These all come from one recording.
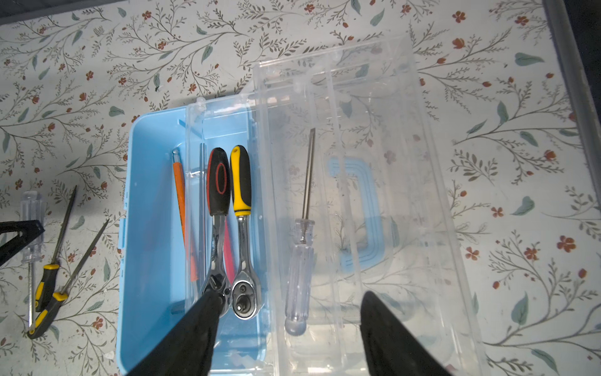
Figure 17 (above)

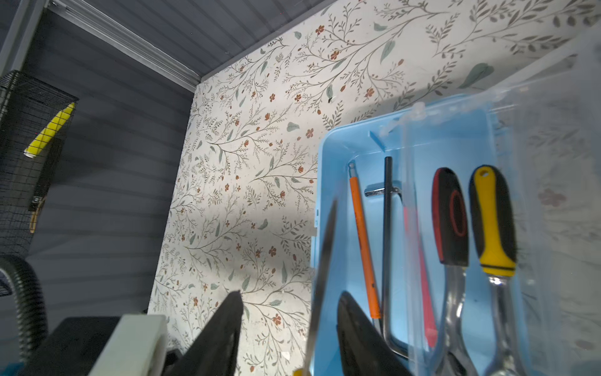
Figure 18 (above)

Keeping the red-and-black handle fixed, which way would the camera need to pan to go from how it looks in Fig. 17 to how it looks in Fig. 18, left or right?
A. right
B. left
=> B. left
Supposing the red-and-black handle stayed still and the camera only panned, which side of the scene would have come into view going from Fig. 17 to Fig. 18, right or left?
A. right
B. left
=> B. left
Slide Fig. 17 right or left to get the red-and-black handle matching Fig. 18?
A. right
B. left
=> A. right
